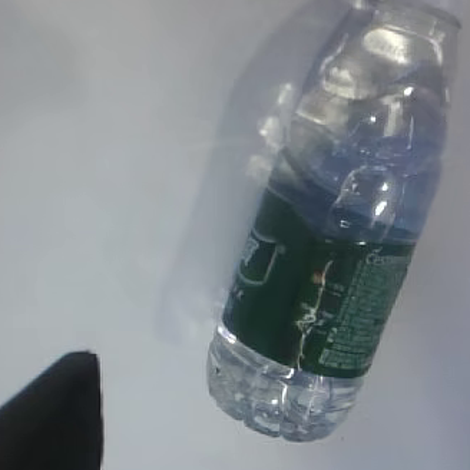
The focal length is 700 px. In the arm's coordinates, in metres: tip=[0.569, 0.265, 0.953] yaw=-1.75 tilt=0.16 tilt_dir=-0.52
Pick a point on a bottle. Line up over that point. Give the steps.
Bottle: pixel (344, 225)
Going straight down, the gripper lands at: (268, 226)
Gap right in the image ≈ 0.025 m
Gap up in the image ≈ 0.003 m
Image right, in the arm's axes = (cos(yaw), sin(yaw)) = (cos(-1.75), sin(-1.75)) = (-0.178, -0.984)
Image up, in the arm's axes = (-sin(yaw), cos(yaw)) = (0.984, -0.178)
Move = gap right × image right + gap up × image up = 0.025 × (-0.178, -0.984) + 0.003 × (0.984, -0.178) = (-0.001, -0.025) m
Target = tip + move = (0.569, 0.265) + (-0.001, -0.025) = (0.568, 0.240) m
Length of the move = √((-0.001)² + (-0.025)²) = 0.025 m
Already lined up (within 0.02 m)? 0.025 ≥ 0.02, so no
